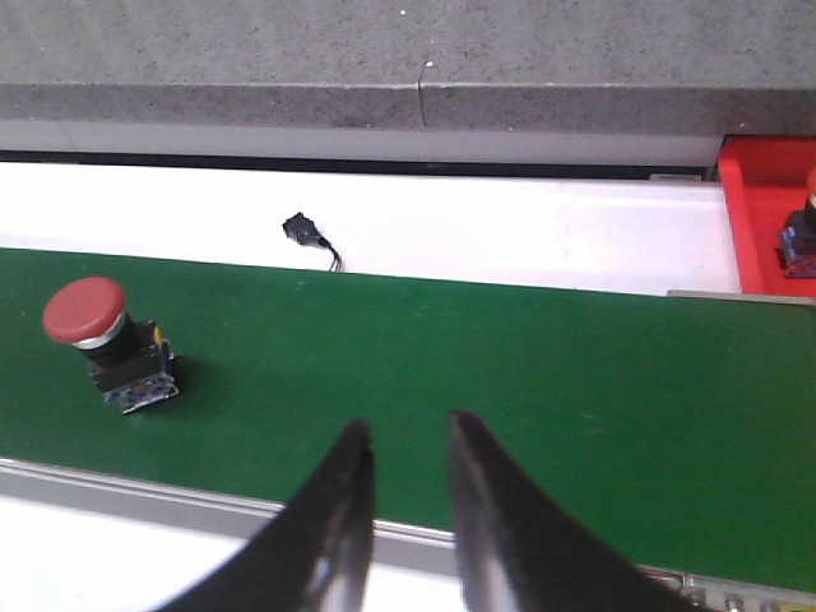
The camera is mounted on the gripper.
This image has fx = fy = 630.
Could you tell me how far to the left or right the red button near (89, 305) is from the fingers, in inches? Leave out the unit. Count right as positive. -5.9
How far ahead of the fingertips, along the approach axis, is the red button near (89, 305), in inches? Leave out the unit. 6.9
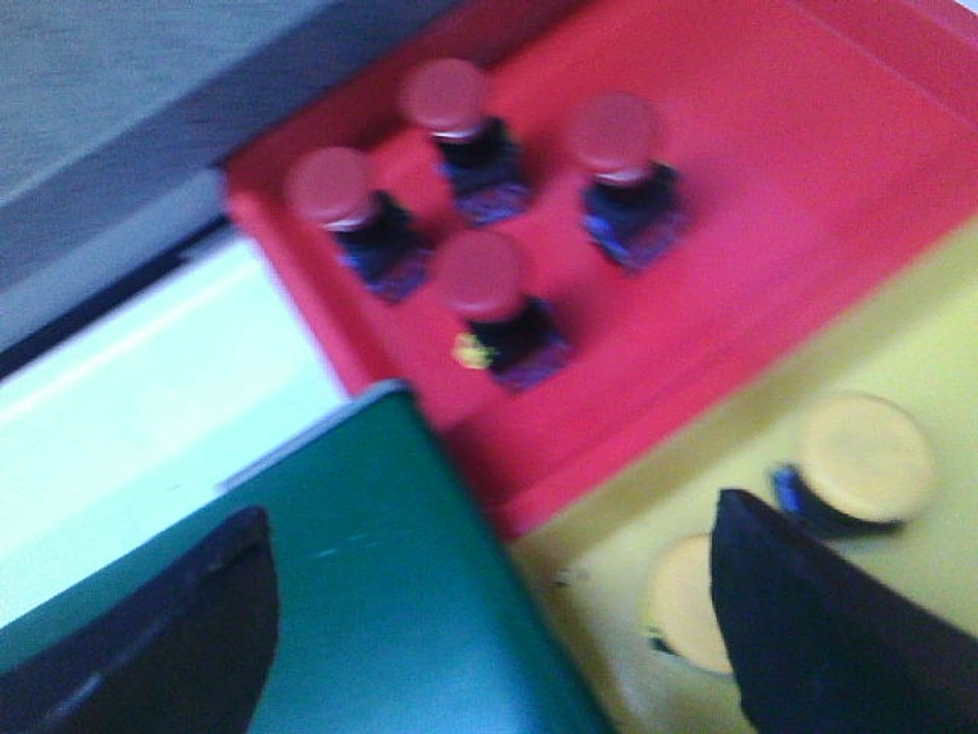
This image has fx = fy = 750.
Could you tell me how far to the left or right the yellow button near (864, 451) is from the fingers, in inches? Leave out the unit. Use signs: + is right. 4.3
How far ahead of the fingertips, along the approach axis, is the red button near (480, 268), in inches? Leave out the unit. 6.9
